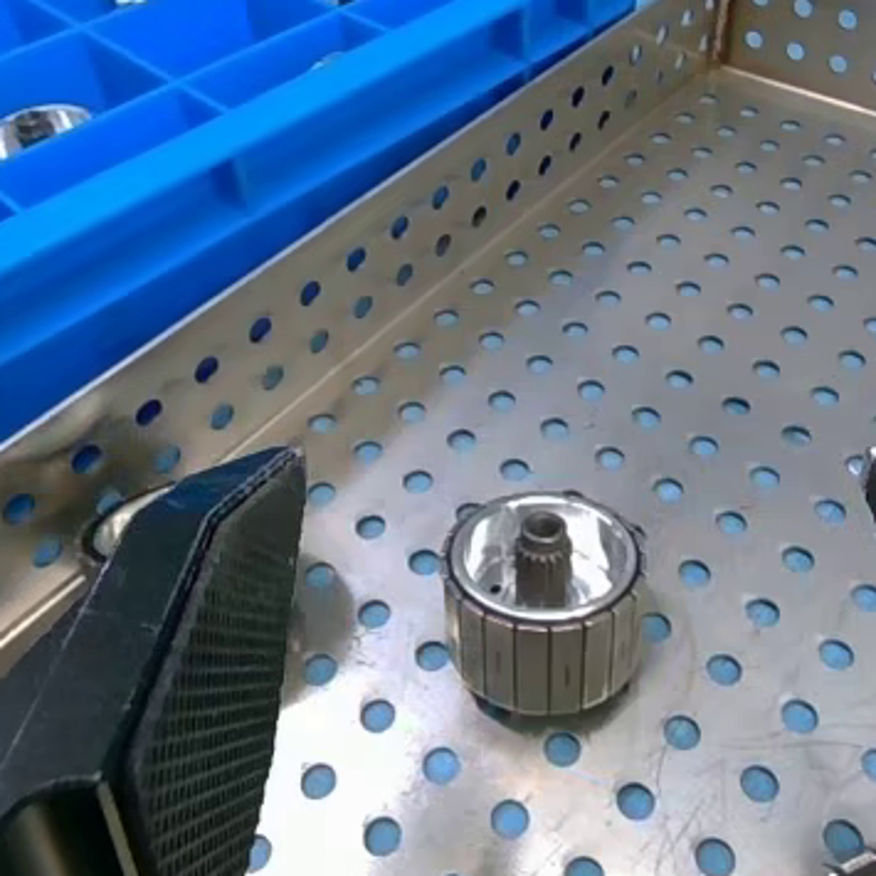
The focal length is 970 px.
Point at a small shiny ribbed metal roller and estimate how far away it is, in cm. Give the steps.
Position in the image: (541, 566)
Opposite edges: (447, 604), (637, 604)
Size in pixels = 637 - 447 = 190 px
Actual size: about 3.1 cm
Depth = focal length * actual size / size in pixels = 970 * 3.1 / 190 = 15.8 cm
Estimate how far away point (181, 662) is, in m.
0.066
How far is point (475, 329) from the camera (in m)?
0.246
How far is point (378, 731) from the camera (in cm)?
17.3
